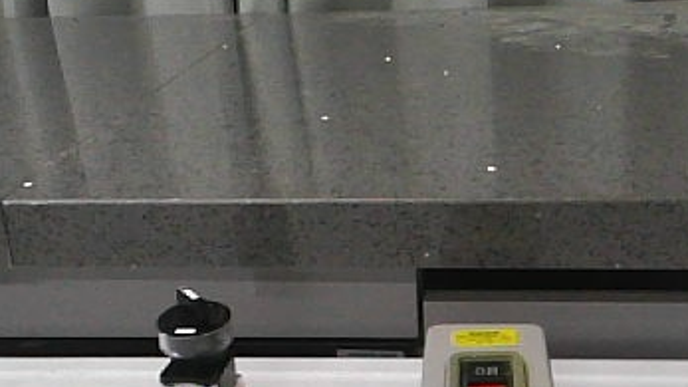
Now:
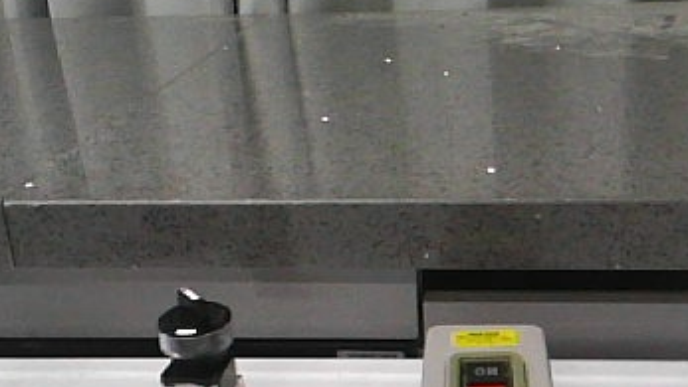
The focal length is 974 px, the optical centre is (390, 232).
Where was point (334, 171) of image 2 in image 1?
[333, 170]
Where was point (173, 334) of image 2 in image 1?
[172, 333]
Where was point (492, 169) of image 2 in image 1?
[492, 168]
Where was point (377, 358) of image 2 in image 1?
[377, 357]
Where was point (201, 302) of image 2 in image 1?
[200, 301]
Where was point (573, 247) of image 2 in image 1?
[574, 246]
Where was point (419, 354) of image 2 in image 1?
[419, 353]
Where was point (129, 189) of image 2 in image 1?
[129, 188]
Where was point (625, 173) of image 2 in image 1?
[625, 172]
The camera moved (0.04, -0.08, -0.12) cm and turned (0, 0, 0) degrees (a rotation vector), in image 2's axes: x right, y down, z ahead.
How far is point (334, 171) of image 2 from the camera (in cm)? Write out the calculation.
Same point in image 1: (333, 170)
Lens distortion: small
Corrected for the turn = (333, 170) rotated by (0, 0, 0) degrees = (333, 170)
Shift in x = 333 − 334 = -1 px, too small to triangulate
Estimated depth ≈ 56.0 cm
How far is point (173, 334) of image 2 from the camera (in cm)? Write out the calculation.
Same point in image 1: (172, 333)
Lens distortion: small
Corrected for the turn = (172, 333) rotated by (0, 0, 0) degrees = (172, 333)
Shift in x = 172 − 173 = -1 px, too small to triangulate
Estimated depth ≈ 44.8 cm
